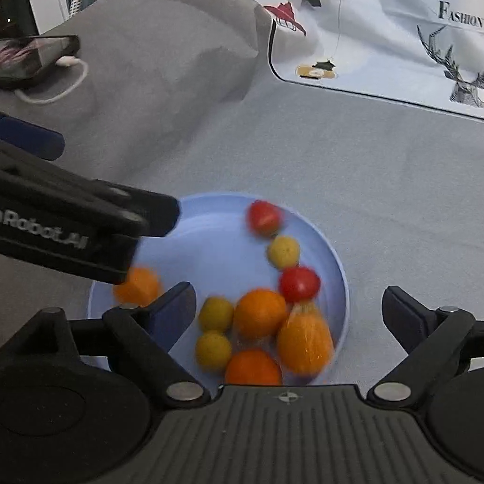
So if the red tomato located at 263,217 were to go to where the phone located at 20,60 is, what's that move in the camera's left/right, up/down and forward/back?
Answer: 8.6 in left, 5.5 in up, 2.4 in back
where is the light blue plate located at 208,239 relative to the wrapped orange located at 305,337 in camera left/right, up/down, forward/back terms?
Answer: 3.1 in left, 2.1 in up, 3.3 in forward
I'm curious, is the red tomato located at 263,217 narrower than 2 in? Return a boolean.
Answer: True
